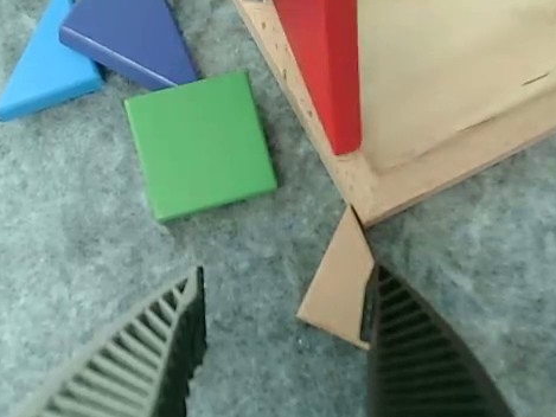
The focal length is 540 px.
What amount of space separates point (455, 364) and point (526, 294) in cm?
5.8

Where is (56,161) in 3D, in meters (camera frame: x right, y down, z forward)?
(-0.061, -0.013, 0.145)

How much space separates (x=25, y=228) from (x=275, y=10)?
8.9 centimetres

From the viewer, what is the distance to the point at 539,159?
0.144 metres

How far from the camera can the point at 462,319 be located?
13.9cm

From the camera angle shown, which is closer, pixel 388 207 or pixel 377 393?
pixel 377 393

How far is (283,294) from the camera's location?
0.141 meters

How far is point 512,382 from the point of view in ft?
0.449

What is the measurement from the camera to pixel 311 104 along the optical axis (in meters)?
0.142

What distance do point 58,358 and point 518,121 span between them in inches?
5.25

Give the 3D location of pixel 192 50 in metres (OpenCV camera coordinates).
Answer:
(-0.025, -0.046, 0.155)

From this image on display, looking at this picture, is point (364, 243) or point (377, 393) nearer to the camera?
point (377, 393)

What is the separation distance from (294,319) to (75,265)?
0.060 meters

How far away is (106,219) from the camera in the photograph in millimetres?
143

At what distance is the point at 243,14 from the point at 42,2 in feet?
0.195

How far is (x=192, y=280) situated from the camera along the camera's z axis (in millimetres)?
114

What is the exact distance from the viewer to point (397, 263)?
0.141 m

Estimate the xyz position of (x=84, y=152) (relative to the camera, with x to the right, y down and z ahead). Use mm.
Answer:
(-53, -15, 146)

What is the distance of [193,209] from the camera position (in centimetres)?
12.9

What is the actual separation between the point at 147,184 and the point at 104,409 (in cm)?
5.9

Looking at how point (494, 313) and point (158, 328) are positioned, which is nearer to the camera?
point (158, 328)
